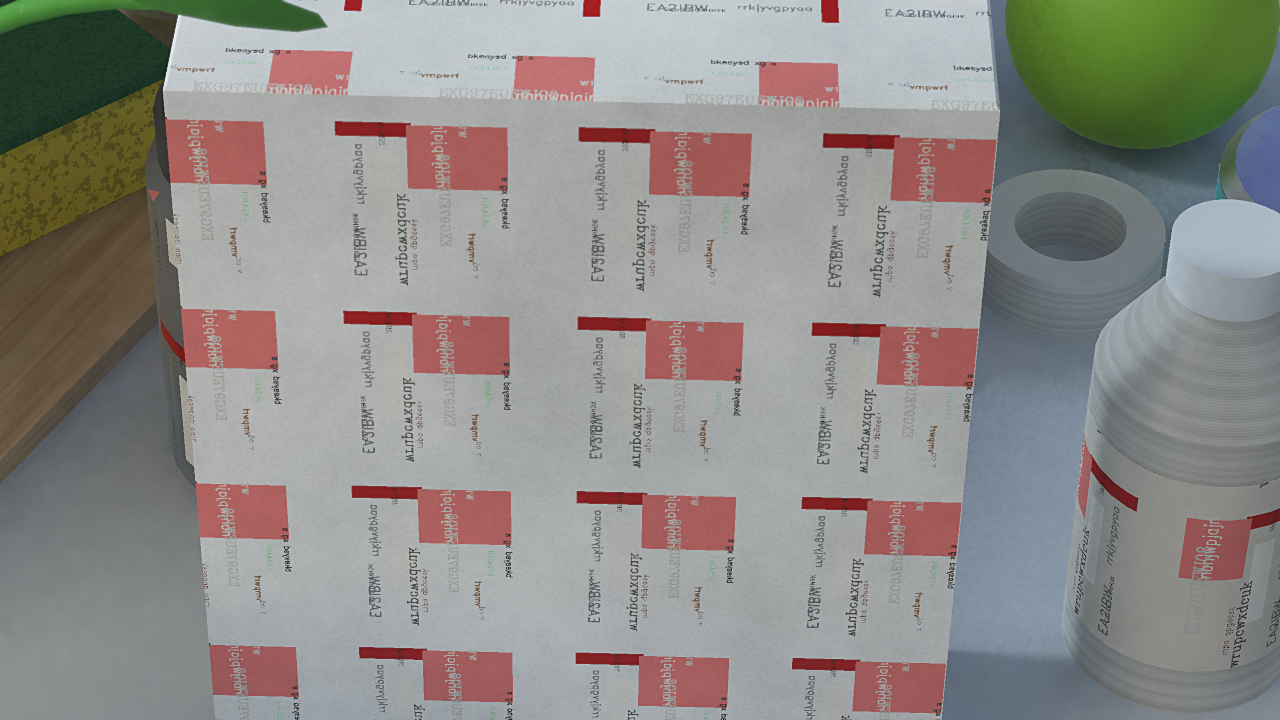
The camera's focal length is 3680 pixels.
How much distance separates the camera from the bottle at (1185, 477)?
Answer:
873 millimetres
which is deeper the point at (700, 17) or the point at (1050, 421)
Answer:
The point at (1050, 421)
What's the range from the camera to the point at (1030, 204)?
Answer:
1054 millimetres
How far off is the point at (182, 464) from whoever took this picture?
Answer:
974 millimetres
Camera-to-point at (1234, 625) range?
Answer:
904 millimetres
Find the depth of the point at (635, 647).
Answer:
858 millimetres
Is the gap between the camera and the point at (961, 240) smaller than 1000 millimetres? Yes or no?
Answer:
Yes
